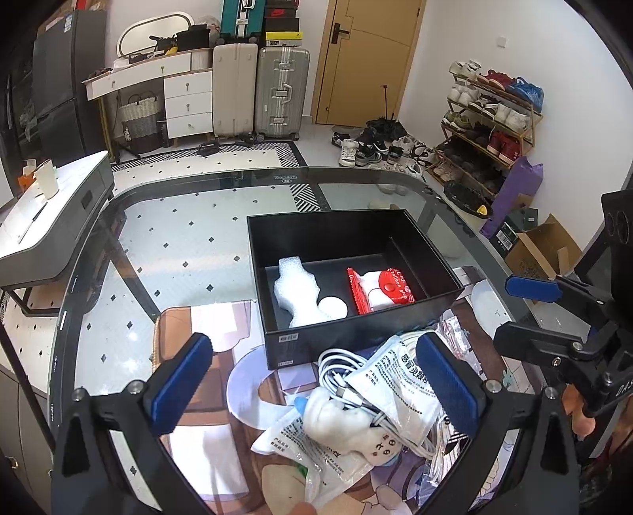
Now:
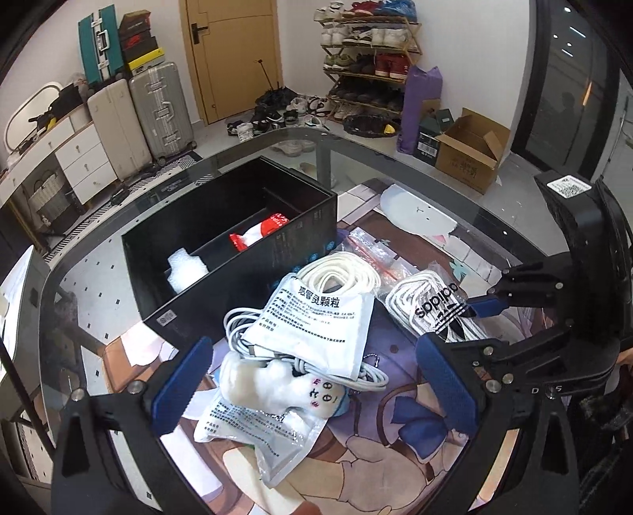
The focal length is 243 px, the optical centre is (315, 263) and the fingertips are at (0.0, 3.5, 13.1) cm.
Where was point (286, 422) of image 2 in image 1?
[343, 460]
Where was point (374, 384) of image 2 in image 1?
[426, 452]
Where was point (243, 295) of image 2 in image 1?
[350, 339]
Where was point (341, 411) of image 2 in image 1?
[388, 464]
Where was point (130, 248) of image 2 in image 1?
[251, 236]
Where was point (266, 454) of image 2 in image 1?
[318, 481]
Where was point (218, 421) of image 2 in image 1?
[289, 441]
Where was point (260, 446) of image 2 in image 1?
[314, 473]
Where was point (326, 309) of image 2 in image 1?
[416, 381]
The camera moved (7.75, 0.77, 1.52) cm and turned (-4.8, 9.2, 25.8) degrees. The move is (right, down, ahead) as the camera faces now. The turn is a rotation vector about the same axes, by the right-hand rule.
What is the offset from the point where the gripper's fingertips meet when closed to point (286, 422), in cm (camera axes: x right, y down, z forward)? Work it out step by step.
Match in image 1: (343, 460)
Lens distortion: too large to triangulate
Estimated depth ≈ 14.5 cm
Right of the camera ≈ -2.1 cm
Down from the camera ≈ 11.3 cm
Offset = (right, down, depth) - fingertips = (-2.1, 11.3, 14.5) - (0.0, 3.5, 13.1) = (-2.1, 7.8, 1.4) cm
Between the fingers? no
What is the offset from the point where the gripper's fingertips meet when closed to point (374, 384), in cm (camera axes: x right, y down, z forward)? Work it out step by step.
Match in image 1: (426, 452)
Lens distortion: too large to triangulate
Estimated depth ≈ 13.7 cm
Right of the camera ≈ 3.7 cm
Down from the camera ≈ 7.7 cm
Offset = (right, down, depth) - fingertips = (3.7, 7.7, 13.7) - (0.0, 3.5, 13.1) = (3.7, 4.2, 0.6) cm
Between the fingers? no
